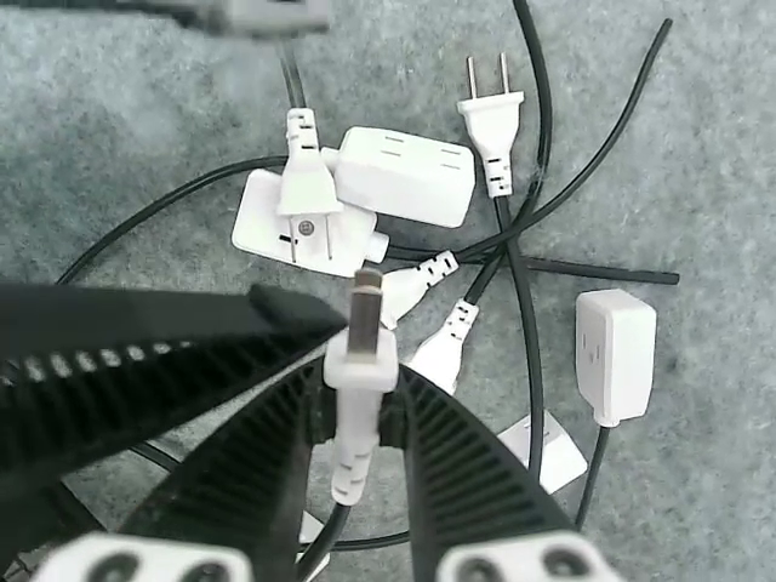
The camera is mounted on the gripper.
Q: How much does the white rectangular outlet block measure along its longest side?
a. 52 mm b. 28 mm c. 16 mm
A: a
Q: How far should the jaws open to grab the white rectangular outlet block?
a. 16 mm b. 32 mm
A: b
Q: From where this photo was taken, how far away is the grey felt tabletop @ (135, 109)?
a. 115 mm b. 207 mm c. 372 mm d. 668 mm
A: b
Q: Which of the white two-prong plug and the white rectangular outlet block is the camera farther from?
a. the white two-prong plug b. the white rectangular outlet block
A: b
